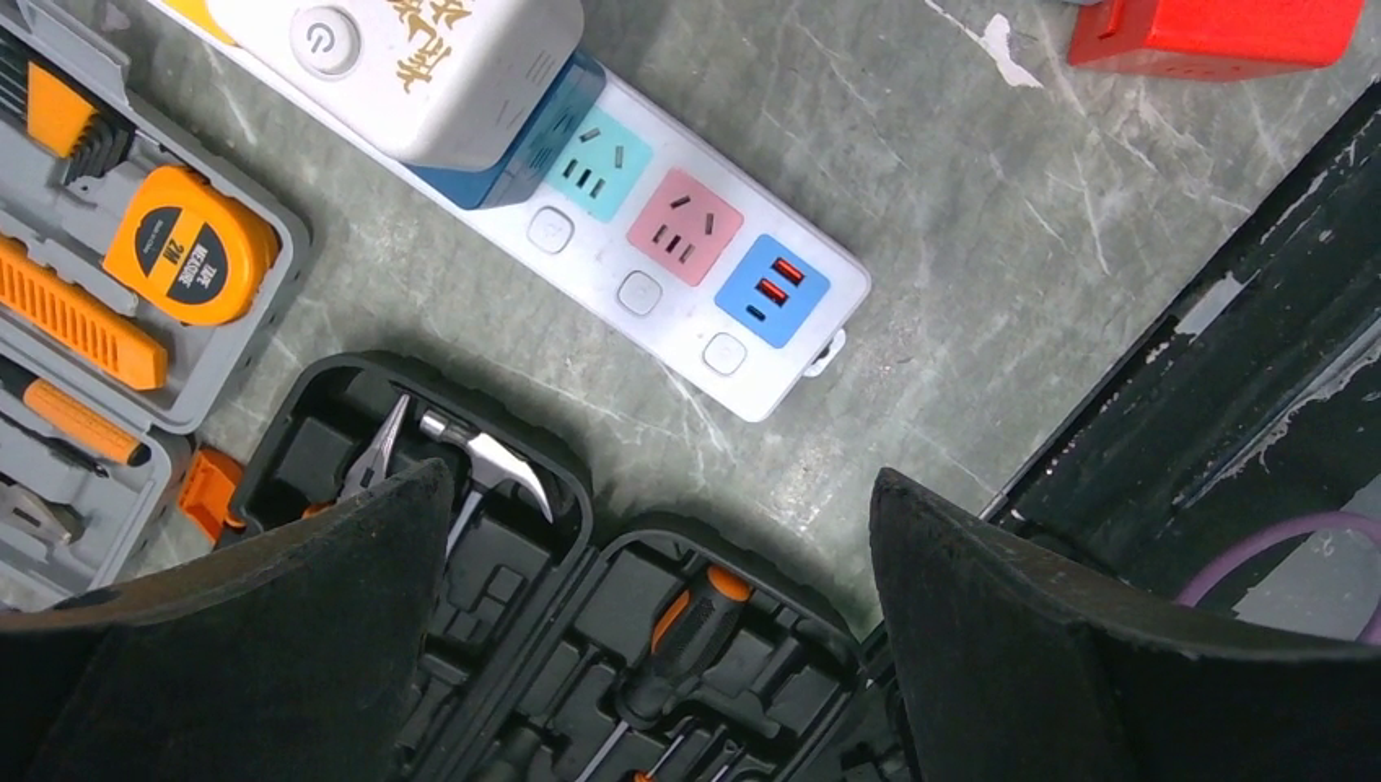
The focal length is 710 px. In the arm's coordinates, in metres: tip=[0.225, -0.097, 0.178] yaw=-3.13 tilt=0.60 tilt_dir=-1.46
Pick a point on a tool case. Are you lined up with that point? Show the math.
Tool case: at (64, 194)
Spot straight below the gripper: (700, 340)
Offset right in the image ≈ -0.273 m
Offset up in the image ≈ 0.055 m
Image right, in the arm's axes = (cos(yaw), sin(yaw)) = (cos(-3.13), sin(-3.13)) = (-1.000, -0.012)
Image up, in the arm's axes = (-sin(yaw), cos(yaw)) = (0.012, -1.000)
Move = offset right × image right + offset up × image up = -0.273 × (-1.000, -0.012) + 0.055 × (0.012, -1.000) = (0.274, -0.052) m
New position = tip + move = (0.225, -0.097) + (0.274, -0.052) = (0.499, -0.149) m
Length of the move = √(0.274² + (-0.052)²) = 0.279 m
Lined up (within 0.02 m)? 0.279 ≥ 0.02, so no
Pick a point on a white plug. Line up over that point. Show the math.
White plug: at (429, 72)
Spot straight below the gripper: (700, 340)
Offset right in the image ≈ -0.050 m
Offset up in the image ≈ 0.082 m
Image right, in the arm's axes = (cos(yaw), sin(yaw)) = (cos(-3.13), sin(-3.13)) = (-1.000, -0.012)
Image up, in the arm's axes = (-sin(yaw), cos(yaw)) = (0.012, -1.000)
Move = offset right × image right + offset up × image up = -0.050 × (-1.000, -0.012) + 0.082 × (0.012, -1.000) = (0.051, -0.081) m
New position = tip + move = (0.225, -0.097) + (0.051, -0.081) = (0.276, -0.178) m
Length of the move = √(0.051² + (-0.081)²) = 0.096 m
Lined up before moving (within 0.02 m)? 0.096 ≥ 0.02, so no
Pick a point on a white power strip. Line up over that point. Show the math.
White power strip: at (648, 228)
Spot straight below the gripper: (700, 340)
Offset right in the image ≈ -0.021 m
Offset up in the image ≈ 0.043 m
Image right, in the arm's axes = (cos(yaw), sin(yaw)) = (cos(-3.13), sin(-3.13)) = (-1.000, -0.012)
Image up, in the arm's axes = (-sin(yaw), cos(yaw)) = (0.012, -1.000)
Move = offset right × image right + offset up × image up = -0.021 × (-1.000, -0.012) + 0.043 × (0.012, -1.000) = (0.022, -0.043) m
New position = tip + move = (0.225, -0.097) + (0.022, -0.043) = (0.247, -0.140) m
Length of the move = √(0.022² + (-0.043)²) = 0.048 m
Lined up before moving (within 0.02 m)? 0.048 ≥ 0.02, so no
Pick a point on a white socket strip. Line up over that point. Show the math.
White socket strip: at (572, 248)
Spot straight below the gripper: (700, 340)
Offset right in the image ≈ -0.051 m
Offset up in the image ≈ 0.036 m
Image right, in the arm's axes = (cos(yaw), sin(yaw)) = (cos(-3.13), sin(-3.13)) = (-1.000, -0.012)
Image up, in the arm's axes = (-sin(yaw), cos(yaw)) = (0.012, -1.000)
Move = offset right × image right + offset up × image up = -0.051 × (-1.000, -0.012) + 0.036 × (0.012, -1.000) = (0.051, -0.035) m
New position = tip + move = (0.225, -0.097) + (0.051, -0.035) = (0.276, -0.132) m
Length of the move = √(0.051² + (-0.035)²) = 0.062 m
Lined up before moving (within 0.02 m)? 0.062 ≥ 0.02, so no
